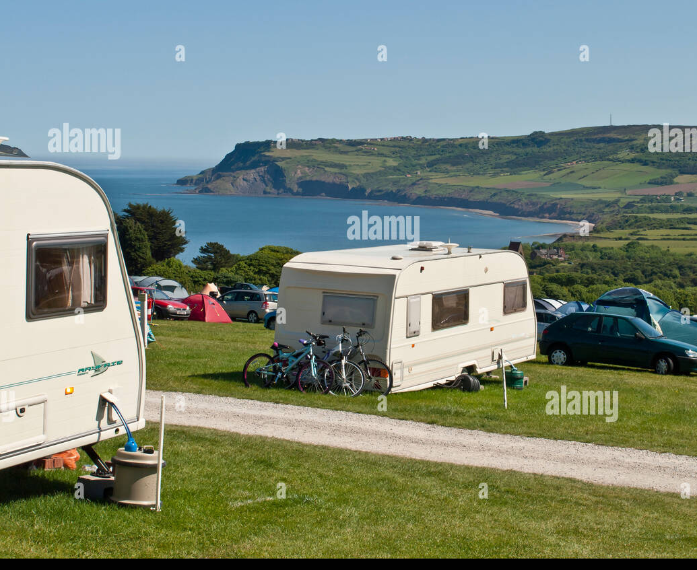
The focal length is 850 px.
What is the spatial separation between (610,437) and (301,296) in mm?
6102

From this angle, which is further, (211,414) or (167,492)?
(211,414)

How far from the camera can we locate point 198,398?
14.4 m

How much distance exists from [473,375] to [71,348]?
10870mm

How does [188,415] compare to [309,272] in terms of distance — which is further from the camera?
[309,272]

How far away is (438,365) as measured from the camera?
1585 cm

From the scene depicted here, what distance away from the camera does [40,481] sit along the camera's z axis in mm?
8583

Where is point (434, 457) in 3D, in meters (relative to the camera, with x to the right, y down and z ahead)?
(1.13, 2.25, 11.10)

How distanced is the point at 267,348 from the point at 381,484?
42.8ft

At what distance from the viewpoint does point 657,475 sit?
10.6 m

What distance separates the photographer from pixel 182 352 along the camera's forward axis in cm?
1958

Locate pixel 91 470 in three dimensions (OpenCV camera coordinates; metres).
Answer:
(-2.64, 1.91, 8.85)

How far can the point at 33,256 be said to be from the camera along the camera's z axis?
7252 mm

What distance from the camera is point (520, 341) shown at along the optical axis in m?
18.4

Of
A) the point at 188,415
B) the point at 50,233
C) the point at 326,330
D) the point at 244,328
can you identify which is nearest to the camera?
the point at 50,233

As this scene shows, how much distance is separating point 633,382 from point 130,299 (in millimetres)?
12448

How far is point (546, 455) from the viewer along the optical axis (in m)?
11.4

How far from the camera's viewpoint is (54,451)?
7.54 m

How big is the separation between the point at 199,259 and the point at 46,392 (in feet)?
208

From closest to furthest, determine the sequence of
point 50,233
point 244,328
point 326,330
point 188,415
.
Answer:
point 50,233 → point 188,415 → point 326,330 → point 244,328

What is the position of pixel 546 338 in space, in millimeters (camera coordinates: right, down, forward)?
(4986, 1359, 21158)

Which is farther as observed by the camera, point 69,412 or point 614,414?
point 614,414
